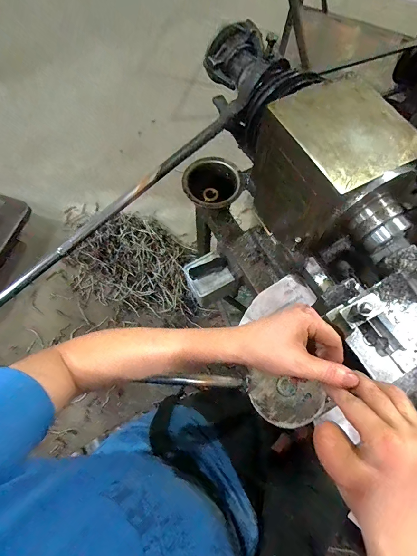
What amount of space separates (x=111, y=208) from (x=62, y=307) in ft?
3.475

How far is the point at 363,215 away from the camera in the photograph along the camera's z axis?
0.423 metres

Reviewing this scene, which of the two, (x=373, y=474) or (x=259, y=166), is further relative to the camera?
(x=259, y=166)

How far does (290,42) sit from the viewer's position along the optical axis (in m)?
1.576

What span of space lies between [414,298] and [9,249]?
1416 mm

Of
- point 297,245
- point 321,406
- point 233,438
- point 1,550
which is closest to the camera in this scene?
point 1,550

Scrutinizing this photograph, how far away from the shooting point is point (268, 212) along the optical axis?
1.847ft

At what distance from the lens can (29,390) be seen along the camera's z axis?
10.47 inches

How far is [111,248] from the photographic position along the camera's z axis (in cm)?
136.7

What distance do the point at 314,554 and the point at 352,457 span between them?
40.3cm

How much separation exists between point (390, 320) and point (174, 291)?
3.314 feet

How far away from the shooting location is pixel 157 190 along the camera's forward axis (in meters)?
1.479

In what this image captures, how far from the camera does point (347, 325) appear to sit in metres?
0.376

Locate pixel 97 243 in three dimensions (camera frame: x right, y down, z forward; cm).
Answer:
(-50.2, -15.7, 137.2)

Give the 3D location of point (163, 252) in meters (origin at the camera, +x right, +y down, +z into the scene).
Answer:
(-0.199, -0.111, 1.333)

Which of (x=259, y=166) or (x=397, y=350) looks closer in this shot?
(x=397, y=350)

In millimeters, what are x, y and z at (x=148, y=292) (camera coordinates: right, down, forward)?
(-263, 64, 1344)

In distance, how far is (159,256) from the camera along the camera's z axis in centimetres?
132.3

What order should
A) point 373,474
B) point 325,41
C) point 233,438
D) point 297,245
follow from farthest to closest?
point 325,41, point 233,438, point 297,245, point 373,474

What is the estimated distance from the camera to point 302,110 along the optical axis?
16.36 inches

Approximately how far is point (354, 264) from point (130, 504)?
1.694ft

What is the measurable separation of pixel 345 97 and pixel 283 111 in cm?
10.1

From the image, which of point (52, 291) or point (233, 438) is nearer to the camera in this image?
point (233, 438)
